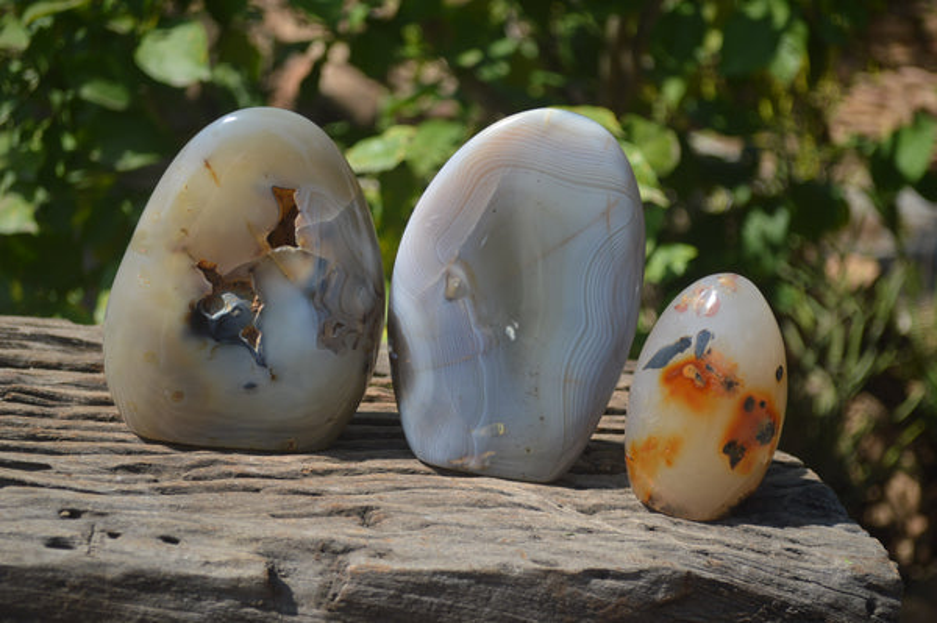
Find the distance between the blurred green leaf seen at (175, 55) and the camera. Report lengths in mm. roughly 836 millimetres
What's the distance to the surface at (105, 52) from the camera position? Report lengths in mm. roughly 888 millimetres
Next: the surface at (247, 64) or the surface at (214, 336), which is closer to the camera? the surface at (214, 336)
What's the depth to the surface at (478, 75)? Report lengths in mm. roughly 1019 millimetres
